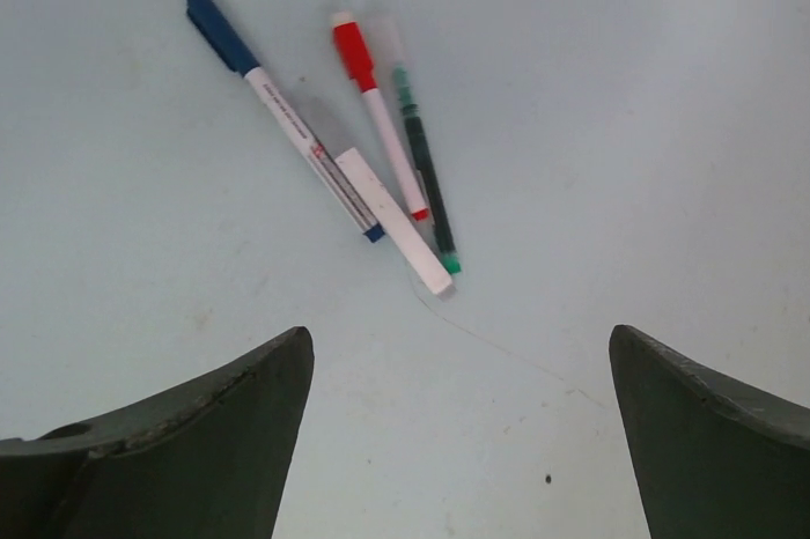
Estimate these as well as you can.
Query: Looking down the gripper's axis, how far ahead of the tips is the blue cap at column 226, row 51? (Unit: mm) Leave out the unit.
Result: 150
Query: To get my fingers lined up with the blue cap at column 226, row 51, which way and how far do I move sideways? (Unit: mm) Leave out the unit. Positive means right.
Result: -112
